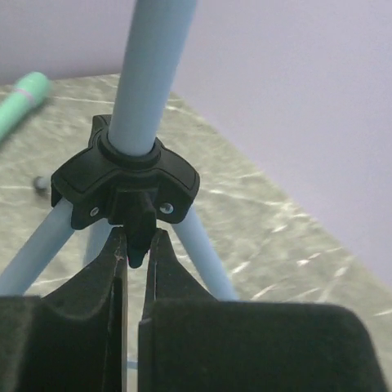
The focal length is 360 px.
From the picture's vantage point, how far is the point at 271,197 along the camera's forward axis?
23.15 inches

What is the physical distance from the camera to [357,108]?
508 mm

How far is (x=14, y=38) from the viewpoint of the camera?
0.56 metres

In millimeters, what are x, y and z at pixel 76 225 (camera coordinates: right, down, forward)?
(-48, 12, 136)

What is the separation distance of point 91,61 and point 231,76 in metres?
0.29

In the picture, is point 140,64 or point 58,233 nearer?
point 140,64

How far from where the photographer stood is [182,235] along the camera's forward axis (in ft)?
0.55

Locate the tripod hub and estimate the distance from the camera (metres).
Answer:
(124, 176), 0.136 metres

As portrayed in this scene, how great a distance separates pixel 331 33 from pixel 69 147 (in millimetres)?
402

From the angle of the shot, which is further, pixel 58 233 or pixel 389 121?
pixel 389 121

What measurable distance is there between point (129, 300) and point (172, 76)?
0.251 feet

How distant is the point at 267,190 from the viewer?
0.60m

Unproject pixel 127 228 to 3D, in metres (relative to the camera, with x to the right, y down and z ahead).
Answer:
(-0.027, 0.013, 0.137)

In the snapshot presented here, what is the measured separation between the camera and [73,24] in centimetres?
61.4

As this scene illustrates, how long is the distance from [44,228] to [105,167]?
35 millimetres

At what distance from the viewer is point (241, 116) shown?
64.2 cm

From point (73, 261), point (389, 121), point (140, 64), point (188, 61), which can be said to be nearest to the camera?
point (140, 64)

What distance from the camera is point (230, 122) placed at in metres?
0.66
